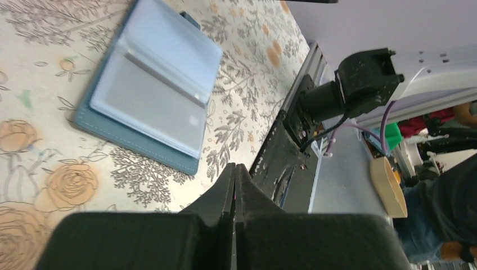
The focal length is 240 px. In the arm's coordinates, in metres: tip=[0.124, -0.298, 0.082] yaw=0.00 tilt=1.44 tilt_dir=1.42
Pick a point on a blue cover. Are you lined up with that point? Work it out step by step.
Blue cover: pixel (91, 121)
Where the gripper would land if lowered vertically: (166, 190)
Error right in the image ≈ -0.068 m
Error up in the image ≈ 0.029 m
Image right, in the arm's axes = (cos(yaw), sin(yaw)) = (cos(0.00), sin(0.00)) = (1.000, 0.000)
Image up, in the arm's axes = (-sin(yaw), cos(yaw)) = (0.000, 1.000)
Move = error right × image right + error up × image up = -0.068 × (1.000, 0.000) + 0.029 × (0.000, 1.000) = (-0.068, 0.029) m
Goal = tip + move = (0.124, -0.298) + (-0.068, 0.029) = (0.056, -0.269) m
Length of the move = √((-0.068)² + 0.029²) = 0.074 m
Lined up (within 0.02 m)? 0.074 ≥ 0.02, so no
